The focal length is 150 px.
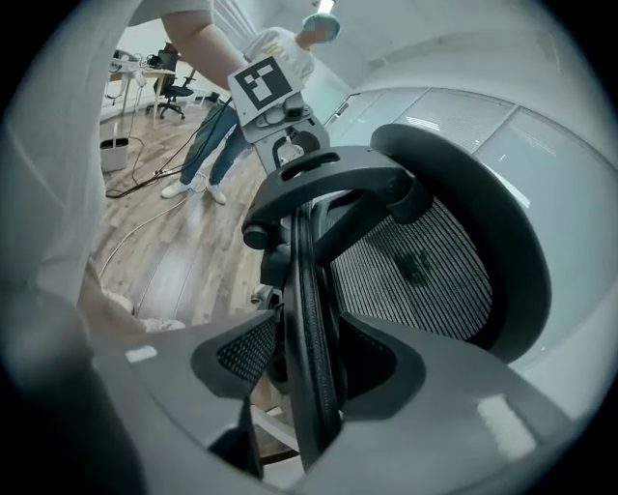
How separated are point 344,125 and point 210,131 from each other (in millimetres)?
2801

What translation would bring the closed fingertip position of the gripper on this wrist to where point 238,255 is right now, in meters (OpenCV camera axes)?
(-0.604, 0.046, 1.061)

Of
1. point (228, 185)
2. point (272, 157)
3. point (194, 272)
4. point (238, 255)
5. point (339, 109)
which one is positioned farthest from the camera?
point (339, 109)

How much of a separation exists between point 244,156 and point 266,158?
2690 millimetres

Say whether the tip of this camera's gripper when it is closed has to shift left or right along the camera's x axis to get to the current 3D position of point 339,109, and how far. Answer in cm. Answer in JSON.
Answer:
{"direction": "right", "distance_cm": 83.5}

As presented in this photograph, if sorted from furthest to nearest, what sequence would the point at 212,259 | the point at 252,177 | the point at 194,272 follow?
1. the point at 252,177
2. the point at 212,259
3. the point at 194,272

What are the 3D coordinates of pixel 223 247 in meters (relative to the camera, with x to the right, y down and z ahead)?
(-0.717, 0.024, 1.113)

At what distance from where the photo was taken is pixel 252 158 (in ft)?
7.744

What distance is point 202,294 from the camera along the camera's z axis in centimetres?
81.5

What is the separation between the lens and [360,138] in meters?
1.865

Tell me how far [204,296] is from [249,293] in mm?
334

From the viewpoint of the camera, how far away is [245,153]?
231.5 centimetres

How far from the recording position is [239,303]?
3.137 feet

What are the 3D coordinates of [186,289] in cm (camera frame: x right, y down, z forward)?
(-79.5, 29.4, 75.9)

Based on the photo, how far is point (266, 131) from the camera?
6.93 inches

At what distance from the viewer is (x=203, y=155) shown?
2.988 ft

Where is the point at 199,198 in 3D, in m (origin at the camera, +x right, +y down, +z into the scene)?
(-1.061, -0.437, 1.176)

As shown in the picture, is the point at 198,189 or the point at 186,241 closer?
the point at 186,241

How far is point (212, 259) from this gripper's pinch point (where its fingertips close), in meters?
1.154

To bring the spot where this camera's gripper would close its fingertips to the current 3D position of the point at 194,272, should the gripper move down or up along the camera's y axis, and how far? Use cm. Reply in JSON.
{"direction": "down", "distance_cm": 14.2}

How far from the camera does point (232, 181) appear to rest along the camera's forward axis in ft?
5.370

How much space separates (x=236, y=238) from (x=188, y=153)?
0.840m

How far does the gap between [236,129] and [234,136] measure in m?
0.073

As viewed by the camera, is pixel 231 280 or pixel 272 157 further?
pixel 231 280

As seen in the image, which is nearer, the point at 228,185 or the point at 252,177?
the point at 228,185

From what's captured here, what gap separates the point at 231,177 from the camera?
65.57 inches

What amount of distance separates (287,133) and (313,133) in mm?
41
